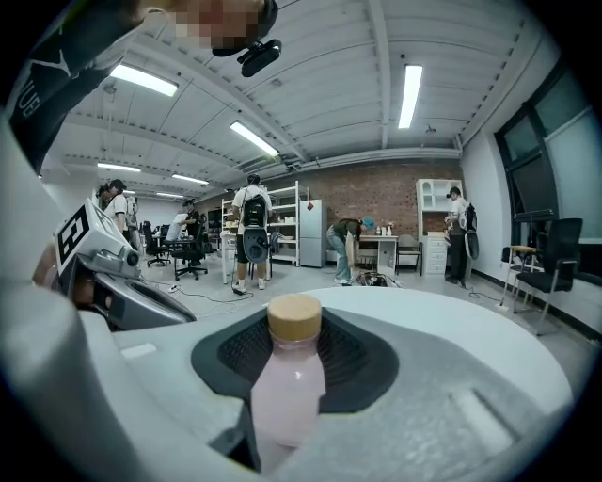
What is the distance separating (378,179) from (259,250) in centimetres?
302.2

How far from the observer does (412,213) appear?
2.627 metres

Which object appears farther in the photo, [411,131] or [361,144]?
[361,144]

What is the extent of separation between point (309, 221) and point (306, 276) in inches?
46.52

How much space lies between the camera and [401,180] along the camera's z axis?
8.839 feet

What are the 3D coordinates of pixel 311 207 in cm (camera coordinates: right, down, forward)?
(26.7, -68.1, 305.7)

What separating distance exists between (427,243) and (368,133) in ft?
8.030

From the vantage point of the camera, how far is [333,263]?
3.585 m

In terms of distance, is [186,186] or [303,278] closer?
[303,278]

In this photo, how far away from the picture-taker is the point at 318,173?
11.722ft

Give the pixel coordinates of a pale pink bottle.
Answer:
(286, 377)

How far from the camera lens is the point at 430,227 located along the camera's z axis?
2.384 m

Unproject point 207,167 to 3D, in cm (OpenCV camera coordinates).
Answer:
(-286.5, -223.6, 372.8)

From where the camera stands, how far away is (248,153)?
10.888 feet

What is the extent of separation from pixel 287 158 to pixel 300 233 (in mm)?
2097

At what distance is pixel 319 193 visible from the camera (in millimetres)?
3591

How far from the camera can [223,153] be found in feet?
10.326
